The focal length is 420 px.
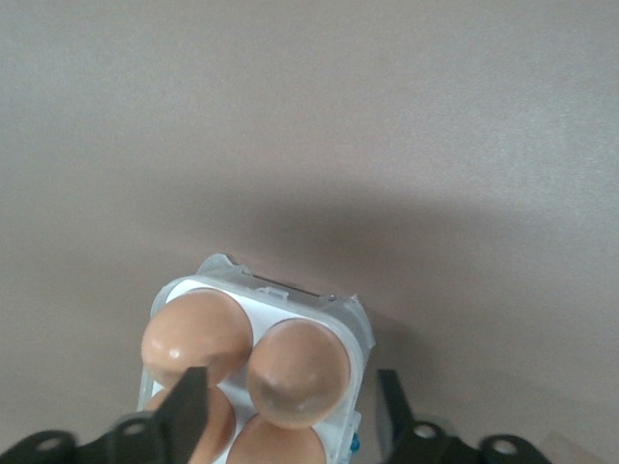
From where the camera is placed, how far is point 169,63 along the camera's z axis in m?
0.220

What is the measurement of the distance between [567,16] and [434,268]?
11.6cm

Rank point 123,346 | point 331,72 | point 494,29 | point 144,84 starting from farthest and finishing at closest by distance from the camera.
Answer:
point 123,346 → point 144,84 → point 331,72 → point 494,29

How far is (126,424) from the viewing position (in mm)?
117

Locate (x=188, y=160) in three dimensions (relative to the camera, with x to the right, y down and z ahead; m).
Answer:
(-0.063, -0.037, 0.222)

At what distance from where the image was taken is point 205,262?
222 mm

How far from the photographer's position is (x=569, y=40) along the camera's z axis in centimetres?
16.6

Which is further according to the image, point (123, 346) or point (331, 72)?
point (123, 346)

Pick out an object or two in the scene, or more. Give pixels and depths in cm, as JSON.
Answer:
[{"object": "box", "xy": [239, 399], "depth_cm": 18.9}]

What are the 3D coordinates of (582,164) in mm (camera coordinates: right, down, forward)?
(113, -28, 169)

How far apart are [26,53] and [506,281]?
0.939ft

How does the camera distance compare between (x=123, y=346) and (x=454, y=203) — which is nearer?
(x=454, y=203)

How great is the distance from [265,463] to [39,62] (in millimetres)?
246

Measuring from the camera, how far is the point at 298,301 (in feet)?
0.613

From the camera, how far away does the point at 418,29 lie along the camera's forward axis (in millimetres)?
183

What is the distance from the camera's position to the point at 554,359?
18.0 cm

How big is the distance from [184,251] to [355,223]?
0.313ft

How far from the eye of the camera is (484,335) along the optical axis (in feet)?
0.615
